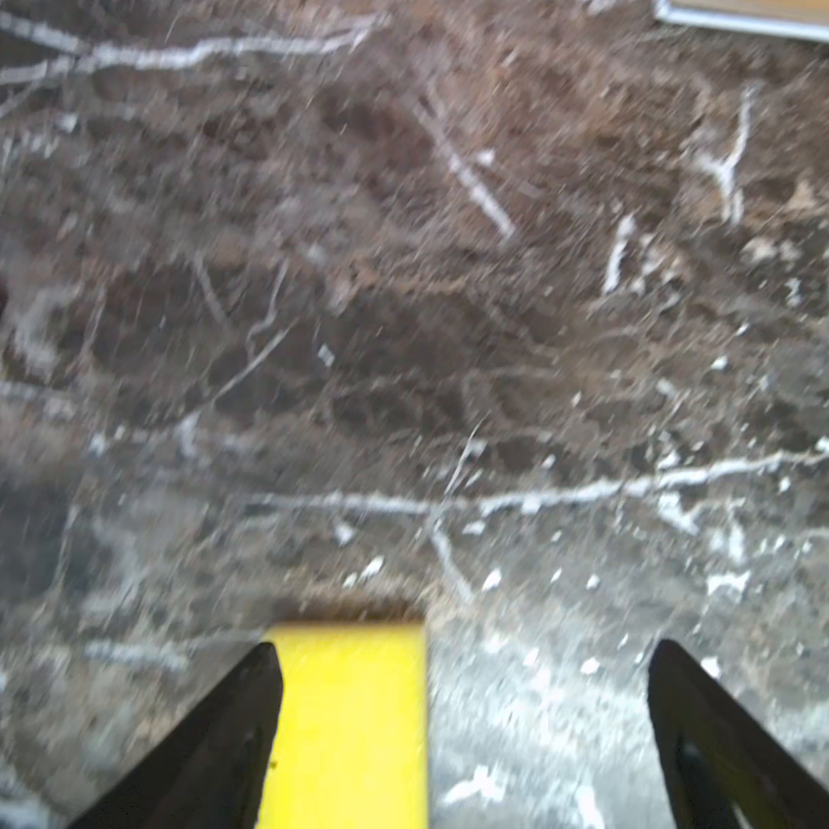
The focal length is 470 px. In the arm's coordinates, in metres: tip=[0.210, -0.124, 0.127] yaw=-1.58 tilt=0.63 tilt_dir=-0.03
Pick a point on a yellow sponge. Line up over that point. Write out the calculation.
Yellow sponge: pixel (346, 778)
Going straight down, the gripper lands at: (451, 565)
Offset right in the image ≈ -0.041 m
Offset up in the image ≈ -0.072 m
Image right, in the arm's axes = (cos(yaw), sin(yaw)) = (cos(-1.58), sin(-1.58)) = (-0.009, -1.000)
Image up, in the arm's axes = (-sin(yaw), cos(yaw)) = (1.000, -0.009)
Move = offset right * image right + offset up * image up = -0.041 * (-0.009, -1.000) + (-0.072) * (1.000, -0.009) = (-0.072, 0.042) m
New position = tip + move = (0.210, -0.124) + (-0.072, 0.042) = (0.138, -0.082) m
Length of the move = sqrt((-0.072)^2 + 0.042^2) = 0.083 m
Lined up before the move (within 0.02 m)? 0.083 >= 0.02, so no
